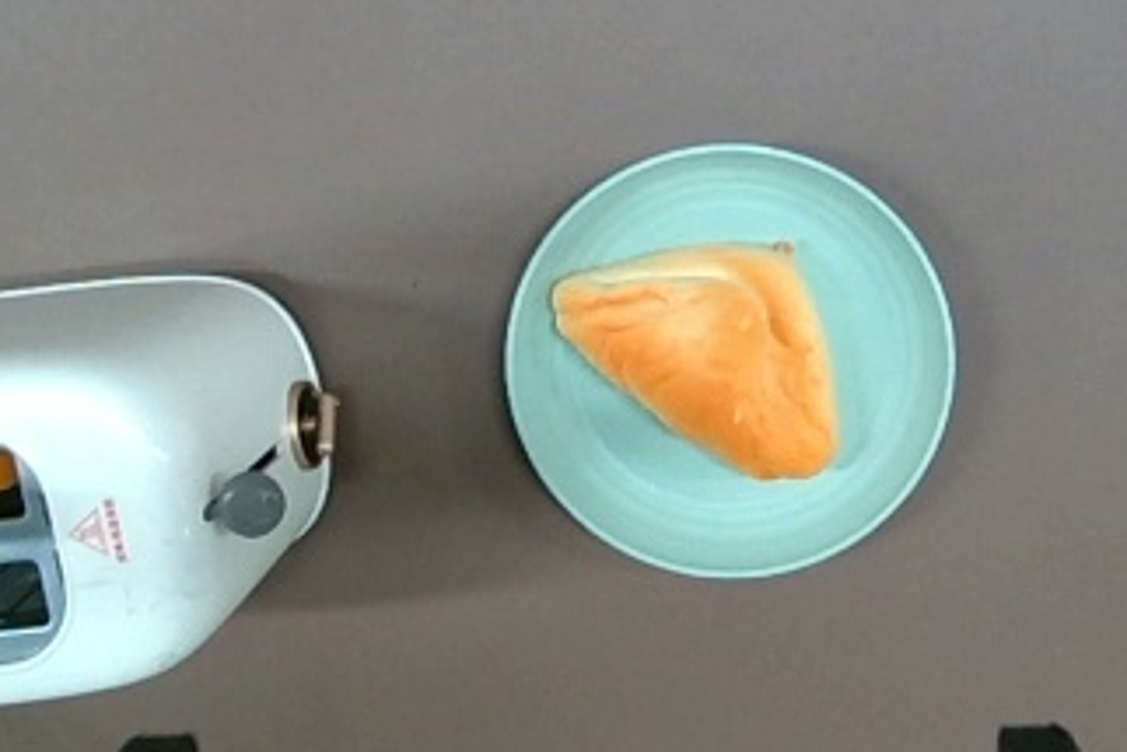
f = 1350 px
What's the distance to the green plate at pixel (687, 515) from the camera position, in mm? The camera is 625 millimeters from the green plate at pixel (687, 515).
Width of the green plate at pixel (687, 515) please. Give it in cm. That'd be about 20.1 centimeters.
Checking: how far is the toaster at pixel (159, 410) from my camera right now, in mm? 482 millimeters, roughly.
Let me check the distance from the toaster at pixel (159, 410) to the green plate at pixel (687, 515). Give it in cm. The distance is about 24.5 centimeters.
